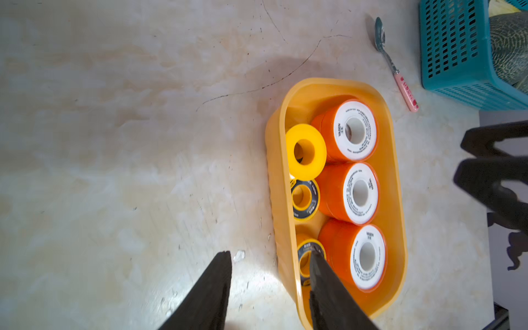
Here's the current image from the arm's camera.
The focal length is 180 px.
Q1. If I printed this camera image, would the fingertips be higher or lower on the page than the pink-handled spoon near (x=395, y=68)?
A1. In the camera image, the fingertips appear lower than the pink-handled spoon near (x=395, y=68).

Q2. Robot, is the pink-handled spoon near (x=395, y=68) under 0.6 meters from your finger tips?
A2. yes

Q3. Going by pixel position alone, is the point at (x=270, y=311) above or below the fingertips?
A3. In the image, the point at (x=270, y=311) is below the fingertips.

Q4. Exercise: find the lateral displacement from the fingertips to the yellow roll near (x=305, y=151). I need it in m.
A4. Probably 0.046 meters right.

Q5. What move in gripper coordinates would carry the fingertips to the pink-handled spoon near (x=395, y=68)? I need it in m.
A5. Shift 0.239 meters right, 0.074 meters up and 0.310 meters forward.

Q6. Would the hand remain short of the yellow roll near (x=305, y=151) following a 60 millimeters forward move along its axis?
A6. yes

